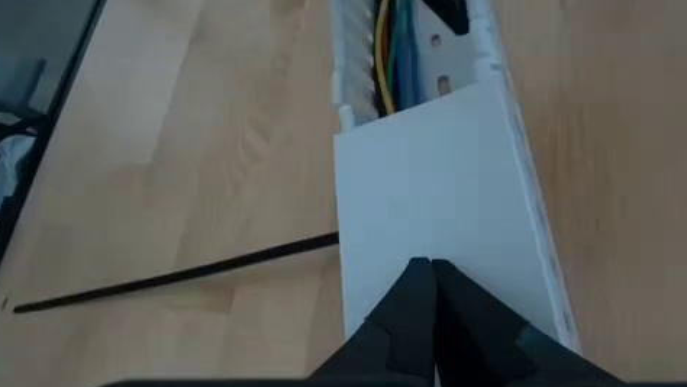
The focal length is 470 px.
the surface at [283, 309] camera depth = 18.7 centimeters
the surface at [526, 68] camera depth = 16.5 centimeters
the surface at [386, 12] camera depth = 13.8 centimeters
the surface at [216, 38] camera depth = 26.7 centimeters
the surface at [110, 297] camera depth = 24.8 centimeters
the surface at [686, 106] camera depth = 13.2 centimeters
